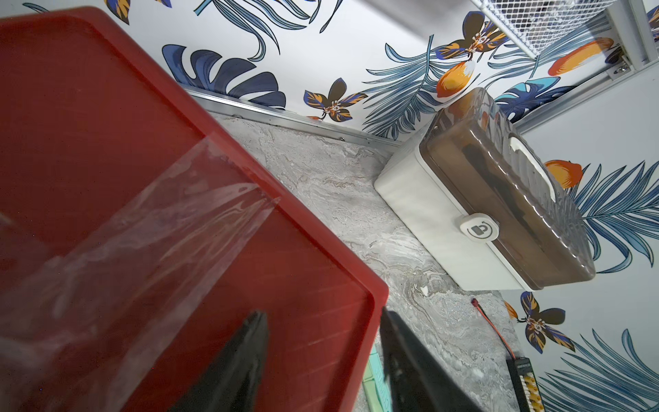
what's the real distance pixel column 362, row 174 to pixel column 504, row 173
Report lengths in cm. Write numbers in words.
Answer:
twenty-four centimetres
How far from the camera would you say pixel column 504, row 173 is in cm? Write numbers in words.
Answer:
thirty-four centimetres
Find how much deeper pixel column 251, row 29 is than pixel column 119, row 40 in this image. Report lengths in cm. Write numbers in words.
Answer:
nineteen centimetres
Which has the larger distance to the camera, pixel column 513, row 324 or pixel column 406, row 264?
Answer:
pixel column 513, row 324
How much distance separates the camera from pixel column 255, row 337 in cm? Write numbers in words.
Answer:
eight centimetres
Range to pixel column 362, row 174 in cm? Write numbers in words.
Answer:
forty-nine centimetres
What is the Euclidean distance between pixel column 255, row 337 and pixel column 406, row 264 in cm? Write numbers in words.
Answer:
forty-three centimetres
